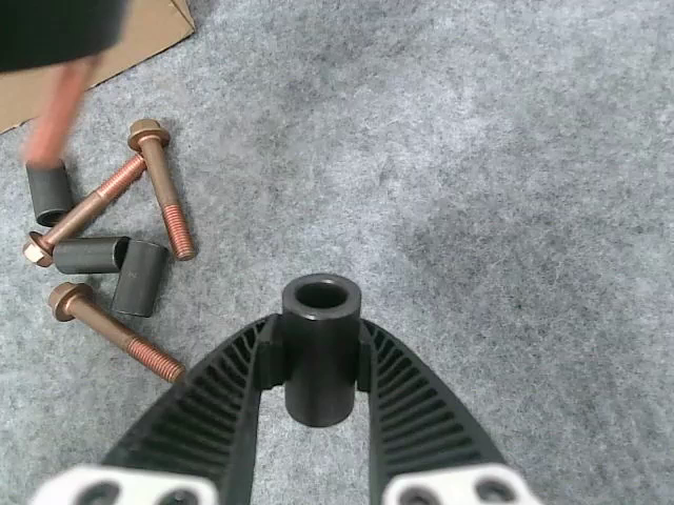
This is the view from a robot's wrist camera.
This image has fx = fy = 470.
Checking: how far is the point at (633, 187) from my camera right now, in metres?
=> approximately 0.20 m
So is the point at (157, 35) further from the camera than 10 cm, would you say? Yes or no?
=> yes
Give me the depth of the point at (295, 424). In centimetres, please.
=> approximately 20 cm
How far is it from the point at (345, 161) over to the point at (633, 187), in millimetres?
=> approximately 125 mm
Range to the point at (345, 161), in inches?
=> approximately 9 in
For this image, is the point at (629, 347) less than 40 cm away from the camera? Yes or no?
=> yes
